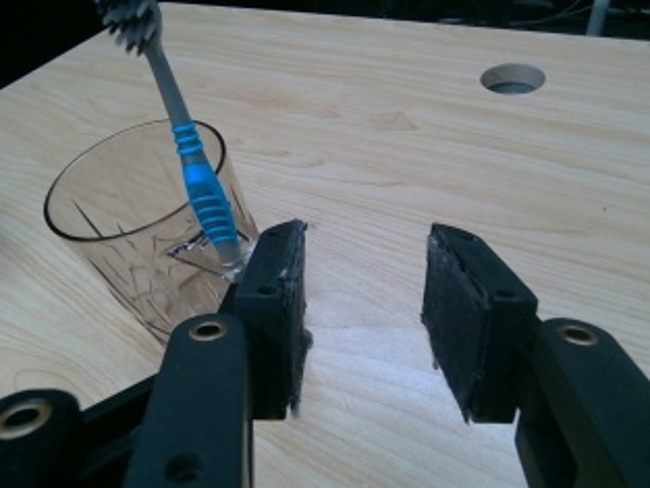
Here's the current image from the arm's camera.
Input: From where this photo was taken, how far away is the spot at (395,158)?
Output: 32.3 centimetres
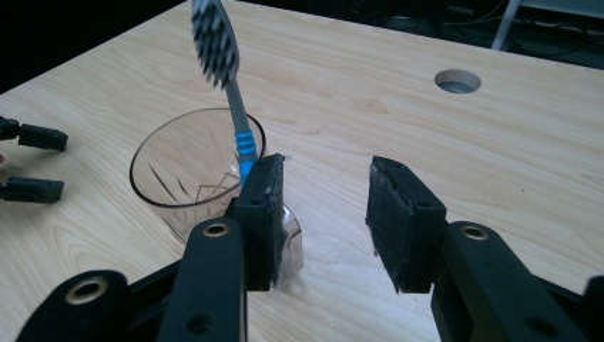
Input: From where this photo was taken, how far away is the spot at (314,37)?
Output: 45.8 centimetres
